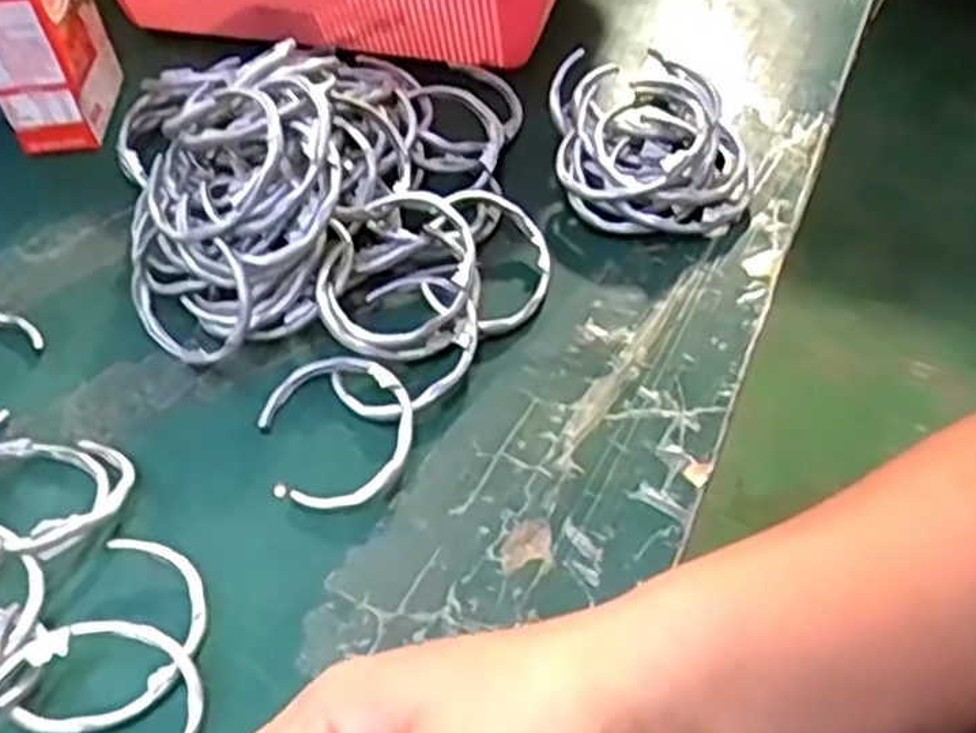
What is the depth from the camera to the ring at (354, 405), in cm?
35.5
